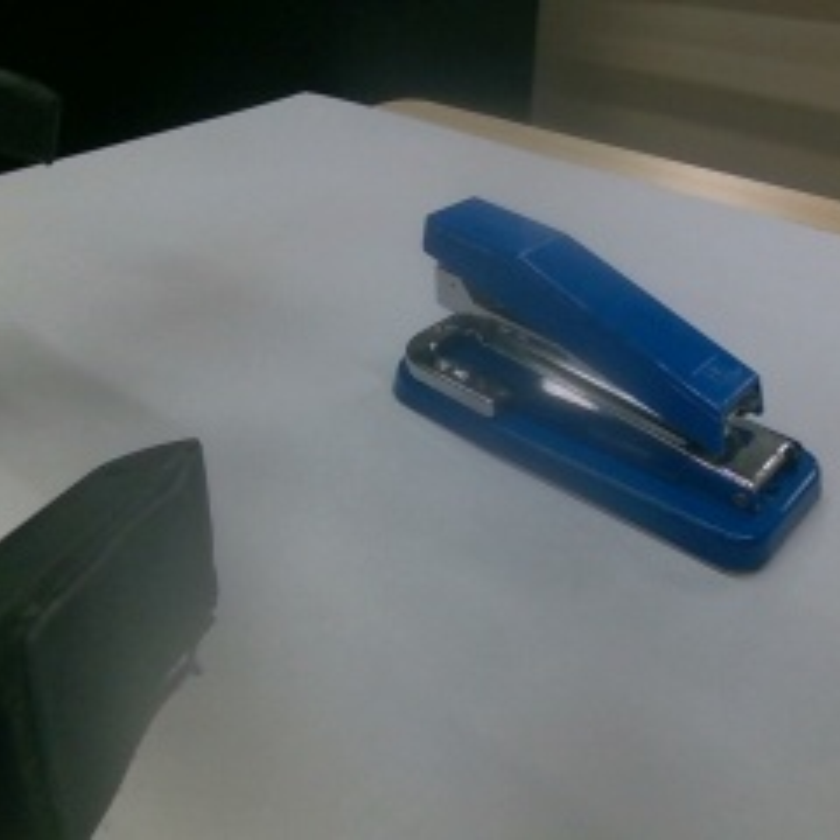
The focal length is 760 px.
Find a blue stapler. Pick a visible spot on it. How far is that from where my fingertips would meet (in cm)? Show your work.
Where the fingertips would meet: pixel (549, 463), depth ≈ 11.2 cm
Blue stapler: pixel (565, 372), depth ≈ 22.5 cm
Forward = object depth - fingertip depth = 22.5 - 11.2 = 11.3 cm
Right of the fingertips ≈ 1.4 cm
Down from the fingertips ≈ -2.0 cm
Distance = √(forward² + right² + down²) = √(11.3² + 1.4² + (-2.0)²) = 11.6 cm
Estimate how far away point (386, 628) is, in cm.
18.3
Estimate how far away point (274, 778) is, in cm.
15.4
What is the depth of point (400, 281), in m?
0.325
